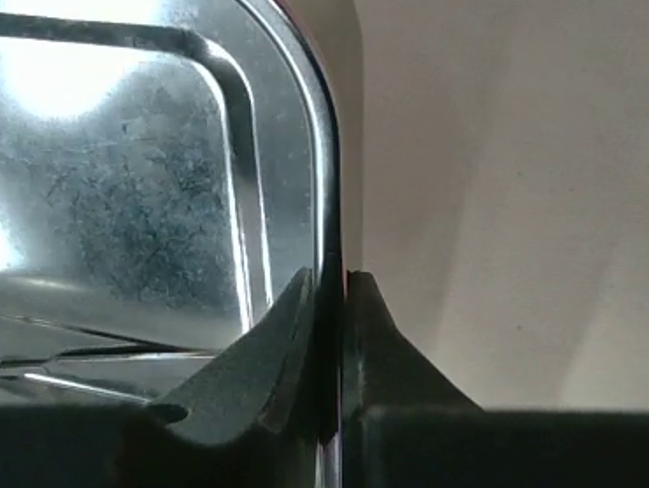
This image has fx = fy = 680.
- Between point (263,413) and point (490,215), which is at greater depth?
= point (490,215)
- Can you tell how far point (144,269) is from the camera? Measure in centimeters.
= 18.2
- How far is point (64,378) from me, looking through this camera? Measure in centimeters.
= 21.2
- How much distance separates the camera from point (548,322)? Measure in centimeters.
= 18.1
- What depth does the camera see point (41,274) at? Measure in centimeters.
= 19.6
